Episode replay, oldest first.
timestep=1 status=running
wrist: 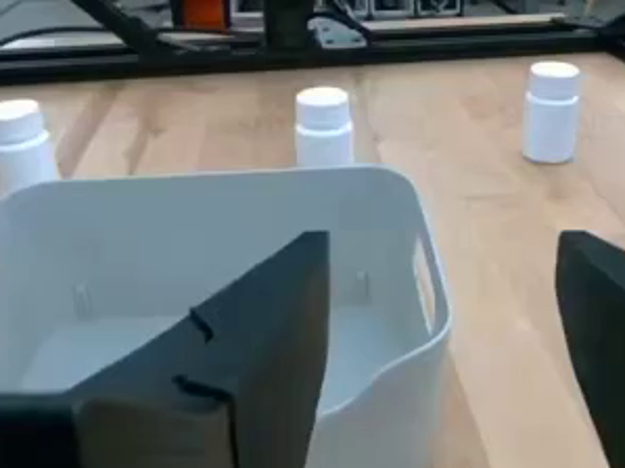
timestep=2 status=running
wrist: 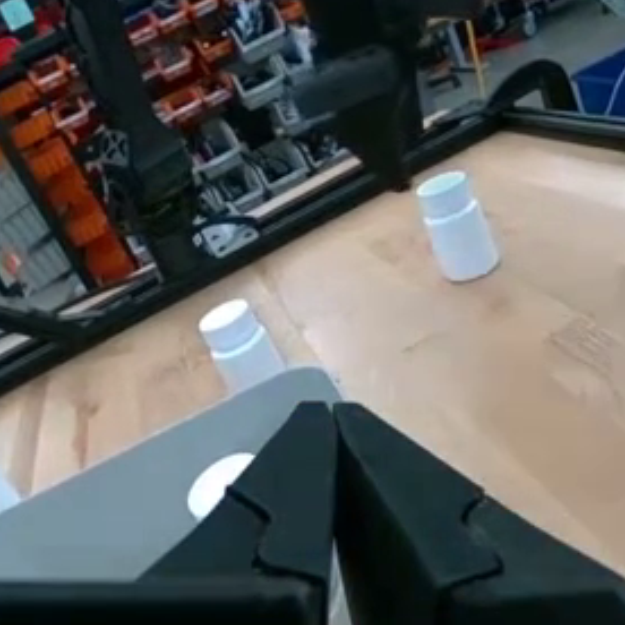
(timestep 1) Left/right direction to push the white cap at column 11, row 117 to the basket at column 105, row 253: right.
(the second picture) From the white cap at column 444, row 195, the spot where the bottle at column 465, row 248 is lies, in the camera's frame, 1.7 cm to the right, 3.5 cm down and 1.1 cm forward.
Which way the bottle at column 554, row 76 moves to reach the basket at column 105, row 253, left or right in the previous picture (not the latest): left.
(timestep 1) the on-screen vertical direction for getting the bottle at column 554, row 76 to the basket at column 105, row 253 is down
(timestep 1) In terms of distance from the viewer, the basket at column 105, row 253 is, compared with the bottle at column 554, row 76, closer.
